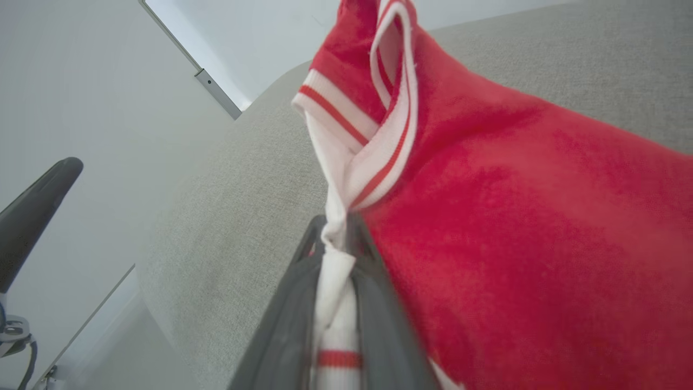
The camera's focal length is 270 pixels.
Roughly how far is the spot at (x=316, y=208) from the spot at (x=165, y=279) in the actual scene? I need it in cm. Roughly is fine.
21 centimetres
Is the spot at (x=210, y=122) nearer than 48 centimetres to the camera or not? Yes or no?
no
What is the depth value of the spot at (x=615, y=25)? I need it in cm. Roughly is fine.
18 centimetres
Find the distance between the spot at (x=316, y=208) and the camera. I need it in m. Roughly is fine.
0.21 metres
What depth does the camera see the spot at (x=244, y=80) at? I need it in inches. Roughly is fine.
36 inches
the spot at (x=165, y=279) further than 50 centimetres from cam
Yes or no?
no
